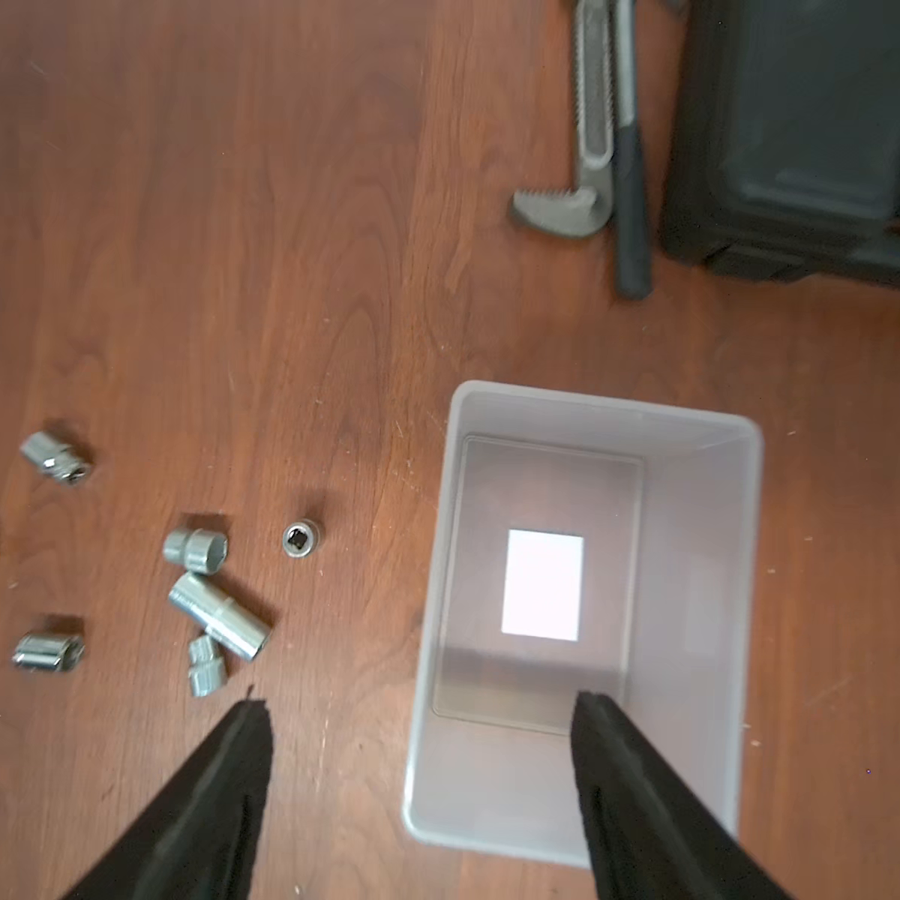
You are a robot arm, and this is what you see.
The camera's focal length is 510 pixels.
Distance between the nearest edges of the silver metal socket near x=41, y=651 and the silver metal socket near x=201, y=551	6 cm
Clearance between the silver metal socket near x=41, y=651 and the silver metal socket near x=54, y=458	7 cm
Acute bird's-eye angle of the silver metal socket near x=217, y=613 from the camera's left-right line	35°
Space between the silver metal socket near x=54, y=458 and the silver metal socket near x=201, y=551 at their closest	6 cm
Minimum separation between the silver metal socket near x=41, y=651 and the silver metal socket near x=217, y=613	6 cm
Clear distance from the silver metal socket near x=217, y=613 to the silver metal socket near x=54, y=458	7 cm
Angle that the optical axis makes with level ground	84°
